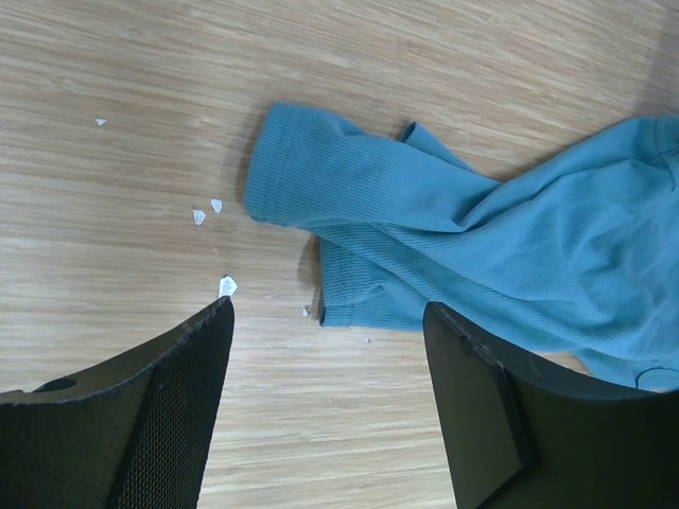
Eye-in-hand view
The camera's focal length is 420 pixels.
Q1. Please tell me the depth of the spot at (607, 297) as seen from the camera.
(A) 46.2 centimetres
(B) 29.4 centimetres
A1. B

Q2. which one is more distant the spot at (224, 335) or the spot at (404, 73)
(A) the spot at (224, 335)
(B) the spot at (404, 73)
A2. B

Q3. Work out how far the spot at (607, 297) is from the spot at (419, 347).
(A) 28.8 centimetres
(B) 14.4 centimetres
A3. B

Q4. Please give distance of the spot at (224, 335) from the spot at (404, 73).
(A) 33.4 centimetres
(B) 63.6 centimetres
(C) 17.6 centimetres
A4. C

